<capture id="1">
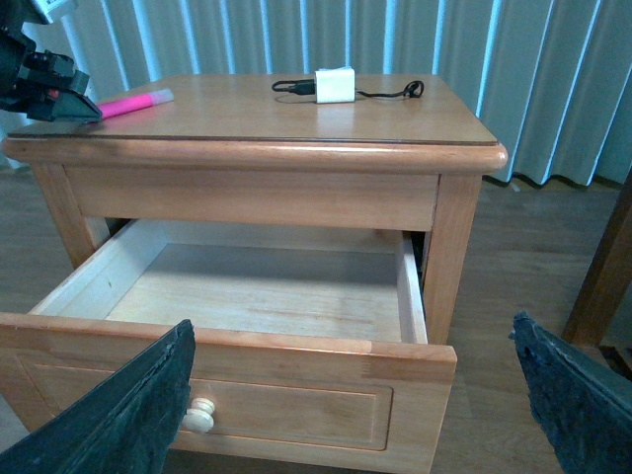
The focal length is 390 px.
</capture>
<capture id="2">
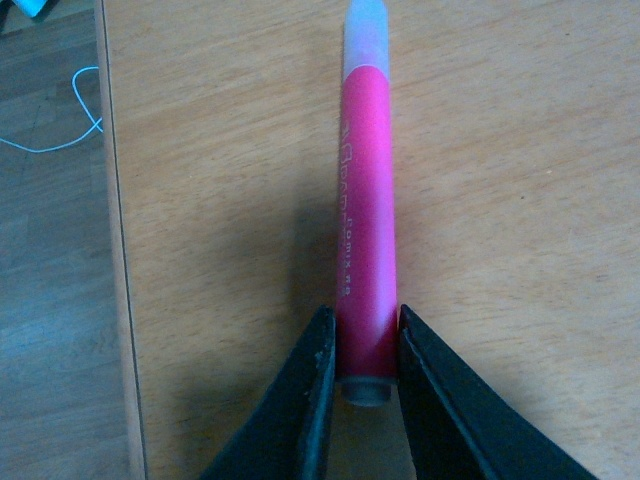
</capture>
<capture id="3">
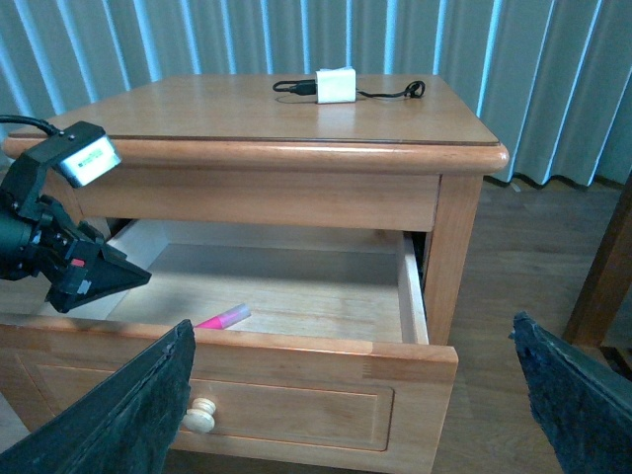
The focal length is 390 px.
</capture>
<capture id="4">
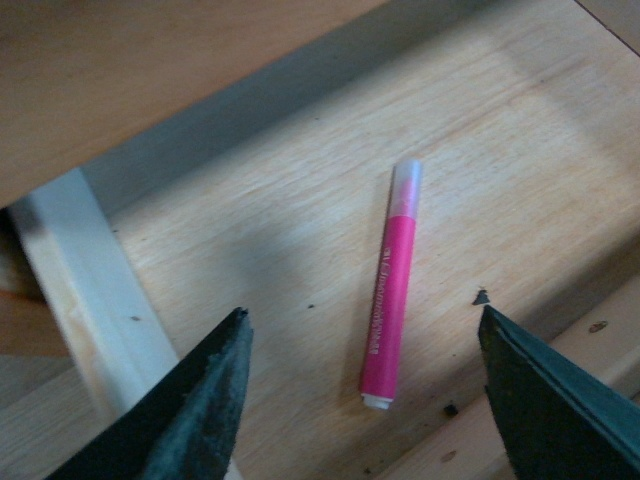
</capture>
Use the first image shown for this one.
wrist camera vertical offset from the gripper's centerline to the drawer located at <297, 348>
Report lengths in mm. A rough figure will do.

Down: 124 mm.

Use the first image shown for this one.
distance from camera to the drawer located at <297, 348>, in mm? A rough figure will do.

264 mm.

